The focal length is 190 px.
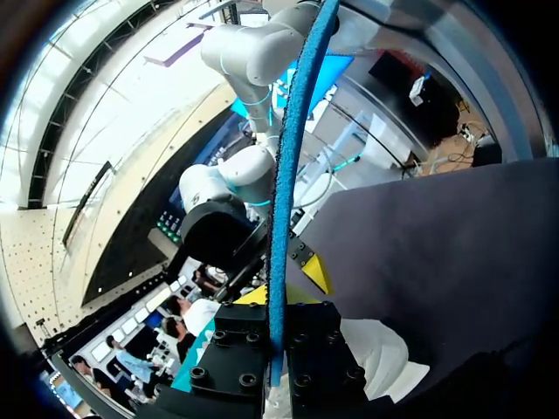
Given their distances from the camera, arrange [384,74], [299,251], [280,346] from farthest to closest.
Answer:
1. [384,74]
2. [299,251]
3. [280,346]

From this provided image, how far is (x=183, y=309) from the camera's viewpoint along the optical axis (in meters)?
1.249

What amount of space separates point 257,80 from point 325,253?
0.497 metres

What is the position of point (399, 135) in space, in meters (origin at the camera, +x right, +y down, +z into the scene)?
(1.214, -0.780, 1.432)

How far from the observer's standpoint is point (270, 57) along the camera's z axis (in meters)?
0.232

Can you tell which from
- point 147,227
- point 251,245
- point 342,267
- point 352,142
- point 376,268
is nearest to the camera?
point 251,245

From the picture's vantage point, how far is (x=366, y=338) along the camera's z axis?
0.111 m

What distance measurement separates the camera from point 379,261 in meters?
0.302

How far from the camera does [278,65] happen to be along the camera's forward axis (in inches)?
10.41

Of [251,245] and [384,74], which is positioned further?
[384,74]

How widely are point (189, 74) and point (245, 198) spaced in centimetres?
559.8

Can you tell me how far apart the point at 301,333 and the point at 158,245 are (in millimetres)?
7759

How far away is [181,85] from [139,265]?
647.7cm

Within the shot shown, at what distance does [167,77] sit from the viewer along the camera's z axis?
3.226 metres

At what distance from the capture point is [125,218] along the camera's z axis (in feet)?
14.956

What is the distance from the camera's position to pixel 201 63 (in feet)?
11.607

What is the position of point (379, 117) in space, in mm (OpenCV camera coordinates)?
(996, -946, 1433)

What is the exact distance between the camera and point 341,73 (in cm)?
114.5

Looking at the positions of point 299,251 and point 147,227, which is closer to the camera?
point 299,251

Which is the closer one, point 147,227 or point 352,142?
point 352,142

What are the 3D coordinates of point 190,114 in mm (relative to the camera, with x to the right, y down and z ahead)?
(-2752, -3134, 4772)

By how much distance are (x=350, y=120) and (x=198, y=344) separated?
387.4 cm

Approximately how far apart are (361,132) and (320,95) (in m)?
1.483
